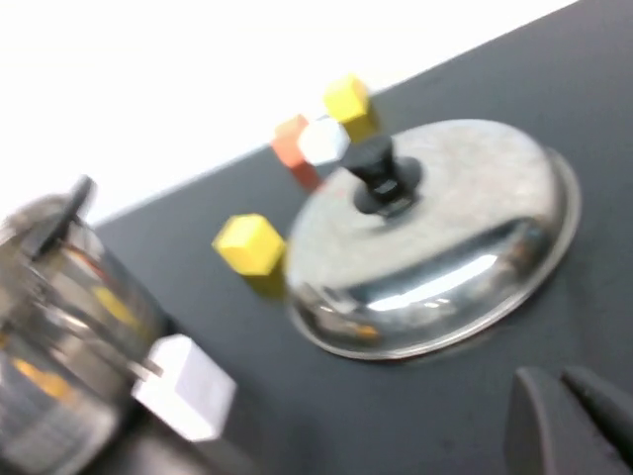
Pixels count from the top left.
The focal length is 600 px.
Question: Ignore everything else; how wide is the lid located at x=445, y=228? Answer in centimeters. Round it. Number only.
Answer: 20

Question: Between the pot located at x=59, y=298 and the lid located at x=445, y=228, what's the distance? Answer in centimeters. Round it. Number only.
Answer: 26

